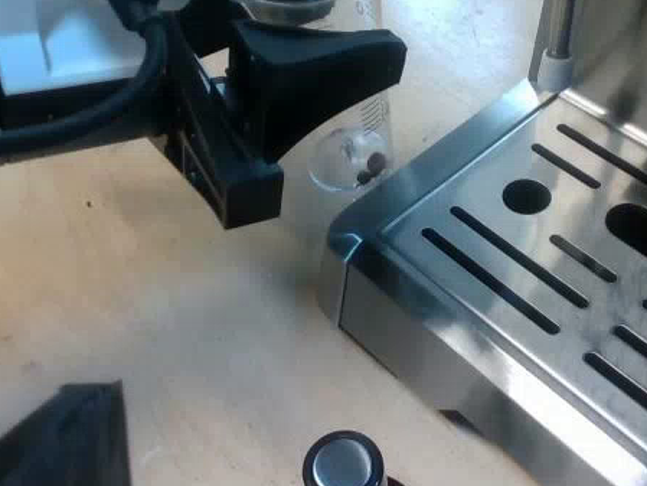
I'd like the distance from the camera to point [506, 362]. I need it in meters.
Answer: 0.30
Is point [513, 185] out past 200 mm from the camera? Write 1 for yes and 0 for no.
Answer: 1
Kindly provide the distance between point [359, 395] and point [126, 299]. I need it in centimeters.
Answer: 12
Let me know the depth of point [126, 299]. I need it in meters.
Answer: 0.41
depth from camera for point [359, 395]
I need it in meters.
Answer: 0.36
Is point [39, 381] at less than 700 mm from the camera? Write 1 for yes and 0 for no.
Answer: 1
